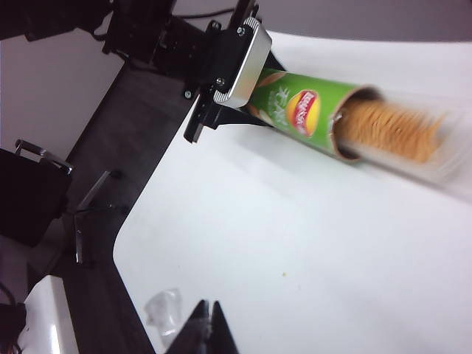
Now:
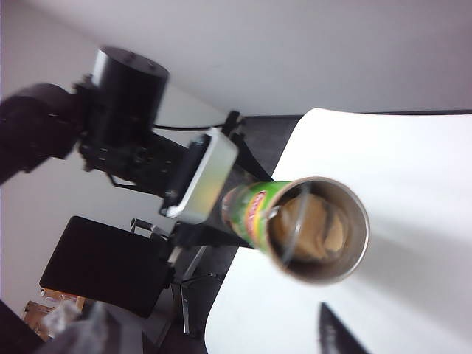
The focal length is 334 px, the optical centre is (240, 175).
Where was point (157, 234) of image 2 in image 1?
[47, 159]
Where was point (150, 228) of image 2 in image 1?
[39, 153]
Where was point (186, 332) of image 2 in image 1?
[78, 261]
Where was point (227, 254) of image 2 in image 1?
[129, 185]
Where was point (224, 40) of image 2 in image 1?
out of view
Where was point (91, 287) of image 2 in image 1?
out of view
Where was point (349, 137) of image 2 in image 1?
[286, 60]
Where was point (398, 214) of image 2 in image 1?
hidden
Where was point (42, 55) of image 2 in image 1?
out of view
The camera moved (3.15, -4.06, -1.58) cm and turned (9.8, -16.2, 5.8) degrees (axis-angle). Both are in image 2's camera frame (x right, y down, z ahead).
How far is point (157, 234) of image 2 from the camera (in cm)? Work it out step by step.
Match in image 1: (47, 159)
Lens distortion: small
Corrected for the turn = (47, 159) rotated by (-9.8, 16.2, -5.8) degrees = (159, 228)
Parallax in y = 228 - 234 = -6 px, too small to triangulate
Depth by eye ≈ 251.4 cm
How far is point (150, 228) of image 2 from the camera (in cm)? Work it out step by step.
Match in image 1: (39, 153)
Lens distortion: small
Corrected for the turn = (39, 153) rotated by (-9.8, 16.2, -5.8) degrees = (152, 224)
Parallax in y = 224 - 228 = -4 px, too small to triangulate
Depth by eye ≈ 251.5 cm
